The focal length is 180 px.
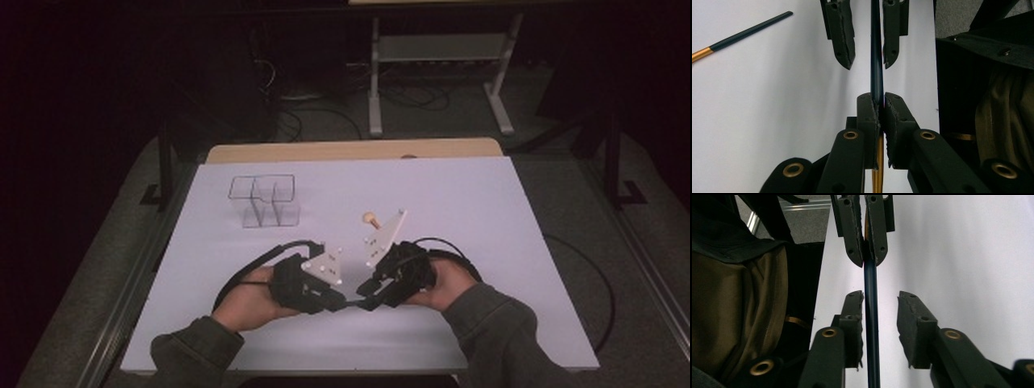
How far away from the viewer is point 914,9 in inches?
9.14

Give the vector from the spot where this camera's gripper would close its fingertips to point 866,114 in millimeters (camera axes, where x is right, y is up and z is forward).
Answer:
(-9, -1, -36)

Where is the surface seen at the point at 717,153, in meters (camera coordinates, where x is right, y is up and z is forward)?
(-0.157, -0.062, 0.188)

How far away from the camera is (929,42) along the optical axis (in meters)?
0.220

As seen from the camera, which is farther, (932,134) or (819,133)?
(819,133)

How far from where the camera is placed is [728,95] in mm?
204

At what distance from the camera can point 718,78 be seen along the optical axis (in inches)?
8.26

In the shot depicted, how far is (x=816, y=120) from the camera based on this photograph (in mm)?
195

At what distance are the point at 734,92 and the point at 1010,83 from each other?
1.251 ft

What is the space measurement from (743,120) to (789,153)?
0.067m

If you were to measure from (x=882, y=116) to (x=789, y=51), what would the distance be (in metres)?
0.175

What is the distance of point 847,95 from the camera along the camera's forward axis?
202mm

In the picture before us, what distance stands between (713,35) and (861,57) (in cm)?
19.5

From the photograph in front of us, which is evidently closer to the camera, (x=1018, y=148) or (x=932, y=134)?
(x=932, y=134)

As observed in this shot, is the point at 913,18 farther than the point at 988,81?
No

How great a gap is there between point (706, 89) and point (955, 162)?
26.5cm

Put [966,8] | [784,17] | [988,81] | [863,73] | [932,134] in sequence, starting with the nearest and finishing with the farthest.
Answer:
[932,134], [863,73], [784,17], [988,81], [966,8]

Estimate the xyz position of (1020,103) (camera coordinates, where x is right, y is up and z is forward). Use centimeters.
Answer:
(22.2, -1.1, 24.2)

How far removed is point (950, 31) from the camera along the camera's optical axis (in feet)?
3.081

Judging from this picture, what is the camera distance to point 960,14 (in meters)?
0.974

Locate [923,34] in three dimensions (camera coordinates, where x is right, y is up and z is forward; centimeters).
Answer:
(7.9, 8.0, 22.3)

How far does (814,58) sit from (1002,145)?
28.6 cm

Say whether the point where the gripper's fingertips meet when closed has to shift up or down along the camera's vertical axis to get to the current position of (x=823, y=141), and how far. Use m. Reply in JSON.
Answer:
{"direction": "down", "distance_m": 0.043}

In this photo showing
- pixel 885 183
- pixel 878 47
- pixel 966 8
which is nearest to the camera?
pixel 878 47

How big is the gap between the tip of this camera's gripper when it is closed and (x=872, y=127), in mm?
42

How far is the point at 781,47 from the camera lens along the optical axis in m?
0.220

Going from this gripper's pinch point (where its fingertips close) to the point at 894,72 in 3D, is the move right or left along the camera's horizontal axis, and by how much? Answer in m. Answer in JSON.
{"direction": "right", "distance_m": 0.027}
